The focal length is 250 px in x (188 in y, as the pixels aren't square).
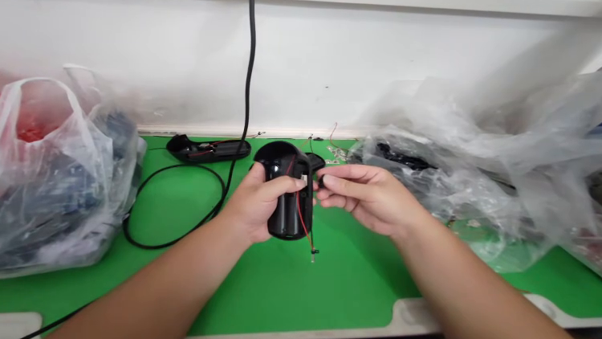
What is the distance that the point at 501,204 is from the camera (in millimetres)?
354

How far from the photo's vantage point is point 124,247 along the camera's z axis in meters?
0.355

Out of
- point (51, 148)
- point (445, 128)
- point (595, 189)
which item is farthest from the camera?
point (595, 189)

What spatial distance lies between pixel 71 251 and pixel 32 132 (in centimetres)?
20.7

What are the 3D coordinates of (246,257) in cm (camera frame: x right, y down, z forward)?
(-7.2, 14.6, 36.7)

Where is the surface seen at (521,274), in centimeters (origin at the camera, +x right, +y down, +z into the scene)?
(27.3, 16.6, 37.4)

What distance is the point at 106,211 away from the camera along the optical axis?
32.4cm

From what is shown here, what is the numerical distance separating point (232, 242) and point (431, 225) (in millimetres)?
208

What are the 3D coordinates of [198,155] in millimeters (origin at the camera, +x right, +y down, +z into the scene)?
(-182, -33, 441)

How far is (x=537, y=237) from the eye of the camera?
0.382 metres

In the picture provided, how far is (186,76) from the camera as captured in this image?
0.384 m

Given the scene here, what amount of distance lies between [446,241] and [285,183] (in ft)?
0.594

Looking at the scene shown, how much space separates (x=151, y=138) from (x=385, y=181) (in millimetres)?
446

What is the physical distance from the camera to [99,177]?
31.0cm

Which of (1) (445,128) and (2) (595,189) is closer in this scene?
(1) (445,128)

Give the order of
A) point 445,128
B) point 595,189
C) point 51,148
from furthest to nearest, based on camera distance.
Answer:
point 595,189
point 445,128
point 51,148

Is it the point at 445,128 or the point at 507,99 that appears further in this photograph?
the point at 507,99

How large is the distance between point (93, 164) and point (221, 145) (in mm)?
192

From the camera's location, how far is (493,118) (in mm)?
507

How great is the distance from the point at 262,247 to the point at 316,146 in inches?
10.09

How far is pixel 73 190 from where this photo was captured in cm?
28.5

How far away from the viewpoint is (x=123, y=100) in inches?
16.70
